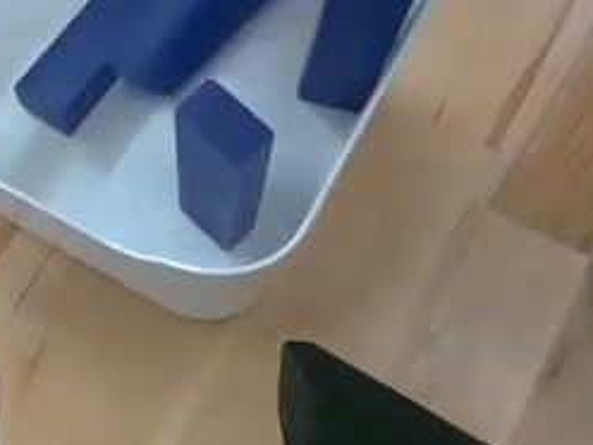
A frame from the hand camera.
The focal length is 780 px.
Tell which is farther away: pixel <357, 348> or pixel <190, 273>.
=> Pixel <357, 348>
Measure the straight-line distance from pixel <570, 245> to pixel <357, 348>.
=> Approx. 3.3 in
Pixel <582, 226> is how far from the camera?
=> Approx. 11.7 in
Does pixel <319, 151> lie beyond 20 in of the camera? Write 1 for yes and 0 for no.
=> 0
Work out how far pixel <44, 56> is from pixel <319, 151>.
=> Approx. 4.2 in
Pixel <570, 245>: less than 20 in from camera? Write 1 for yes and 0 for no.
=> 1
Can you estimate how far pixel <206, 199> is from pixel <190, 273>?
=> Approx. 2.1 in
Let me know the depth of pixel <44, 56>.
=> Approx. 10.9 in
